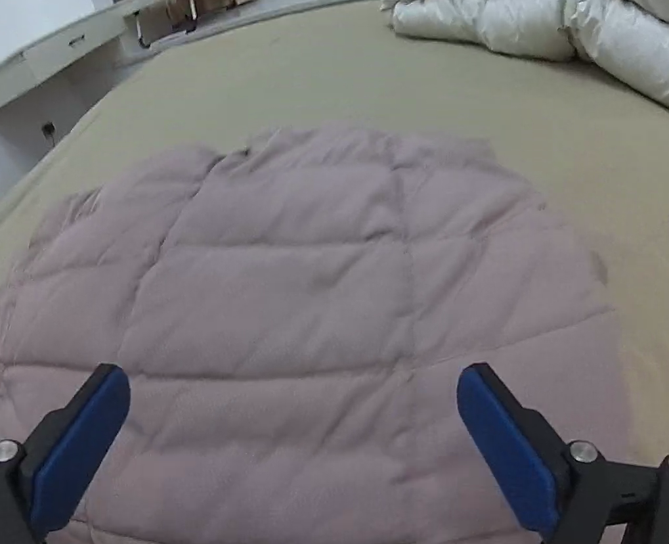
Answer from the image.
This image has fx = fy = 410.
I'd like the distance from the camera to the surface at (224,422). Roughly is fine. Approximately 18 cm
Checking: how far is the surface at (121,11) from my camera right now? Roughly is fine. Approximately 173 cm
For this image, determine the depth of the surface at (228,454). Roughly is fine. Approximately 17 cm
